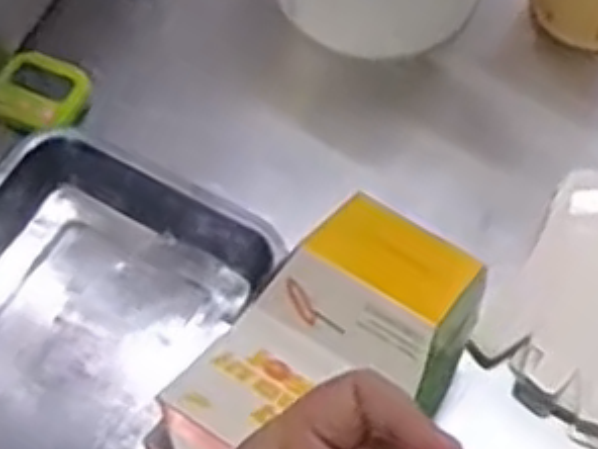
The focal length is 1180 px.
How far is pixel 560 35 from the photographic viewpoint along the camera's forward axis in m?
0.88

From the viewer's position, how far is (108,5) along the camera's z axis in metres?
0.93

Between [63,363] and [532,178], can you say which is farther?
[532,178]

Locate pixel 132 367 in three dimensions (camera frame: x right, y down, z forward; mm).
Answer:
(-108, 92, 758)

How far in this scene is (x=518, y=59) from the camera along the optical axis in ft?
3.06

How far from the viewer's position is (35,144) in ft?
2.60

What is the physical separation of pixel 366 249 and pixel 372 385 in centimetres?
27.5

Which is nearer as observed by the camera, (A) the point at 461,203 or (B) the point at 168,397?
(B) the point at 168,397

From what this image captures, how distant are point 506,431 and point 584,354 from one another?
72mm

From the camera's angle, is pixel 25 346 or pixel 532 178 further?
pixel 532 178

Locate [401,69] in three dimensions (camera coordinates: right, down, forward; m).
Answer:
(0.076, -0.116, 0.891)

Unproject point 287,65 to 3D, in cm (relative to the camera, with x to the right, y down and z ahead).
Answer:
(-0.8, -11.9, 89.5)

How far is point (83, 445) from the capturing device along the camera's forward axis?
2.410 ft

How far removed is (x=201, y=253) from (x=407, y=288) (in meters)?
0.22

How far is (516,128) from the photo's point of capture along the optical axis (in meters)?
0.87

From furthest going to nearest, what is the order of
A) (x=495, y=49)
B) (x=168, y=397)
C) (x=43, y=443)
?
(x=495, y=49), (x=43, y=443), (x=168, y=397)

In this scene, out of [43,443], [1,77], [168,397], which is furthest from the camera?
[1,77]

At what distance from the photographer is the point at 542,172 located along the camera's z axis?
85.2 centimetres

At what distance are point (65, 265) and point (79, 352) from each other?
66 mm

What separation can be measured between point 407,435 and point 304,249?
0.28 m

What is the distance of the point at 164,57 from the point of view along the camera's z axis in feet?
2.97

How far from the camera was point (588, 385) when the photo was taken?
2.486 feet

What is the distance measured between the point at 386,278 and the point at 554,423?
181 mm
